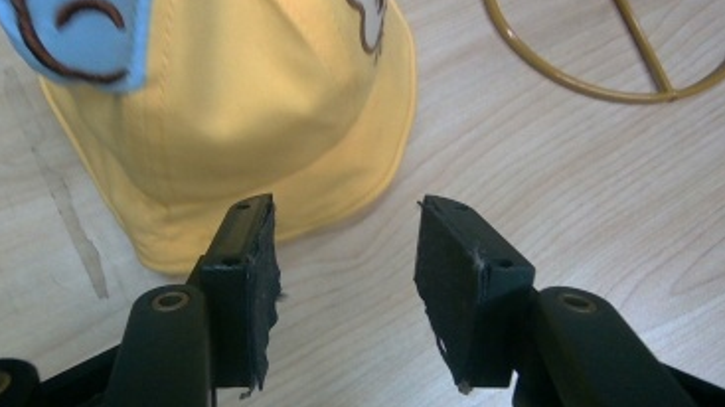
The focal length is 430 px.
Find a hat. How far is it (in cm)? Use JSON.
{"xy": [228, 85], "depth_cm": 14.3}
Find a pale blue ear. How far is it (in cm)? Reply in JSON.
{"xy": [74, 22], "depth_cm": 10.8}
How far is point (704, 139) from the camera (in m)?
0.23
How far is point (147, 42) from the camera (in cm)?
12.4
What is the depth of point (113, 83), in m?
0.12
